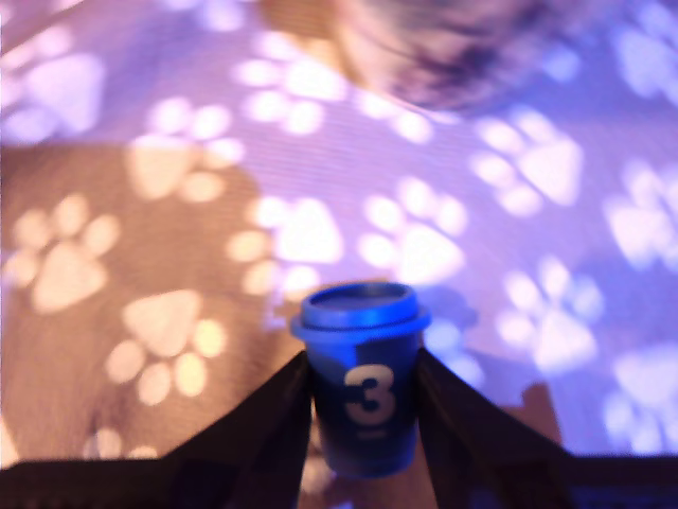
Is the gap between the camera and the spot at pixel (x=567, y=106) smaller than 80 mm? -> nope
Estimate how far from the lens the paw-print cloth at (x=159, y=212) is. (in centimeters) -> 14.6 cm
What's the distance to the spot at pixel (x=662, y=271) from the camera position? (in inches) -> 5.9 in
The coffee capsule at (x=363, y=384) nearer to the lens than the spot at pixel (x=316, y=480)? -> yep
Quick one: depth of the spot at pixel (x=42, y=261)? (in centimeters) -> 14.3 cm
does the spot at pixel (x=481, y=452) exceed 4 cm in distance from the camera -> yep
